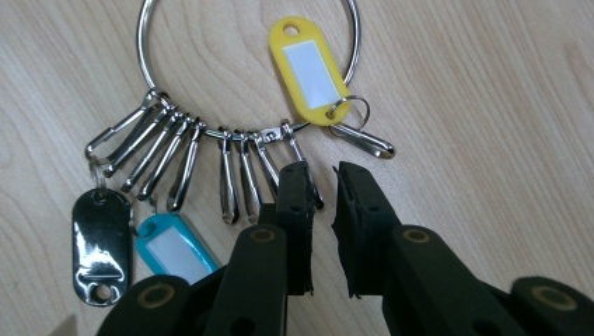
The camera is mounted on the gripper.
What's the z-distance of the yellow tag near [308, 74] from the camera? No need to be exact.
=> 5 in
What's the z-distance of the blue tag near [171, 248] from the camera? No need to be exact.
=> 5 in
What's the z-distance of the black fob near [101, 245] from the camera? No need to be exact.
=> 5 in
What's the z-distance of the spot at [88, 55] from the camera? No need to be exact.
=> 5 in
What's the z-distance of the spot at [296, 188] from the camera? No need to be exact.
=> 3 in
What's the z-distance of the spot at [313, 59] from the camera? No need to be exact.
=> 5 in
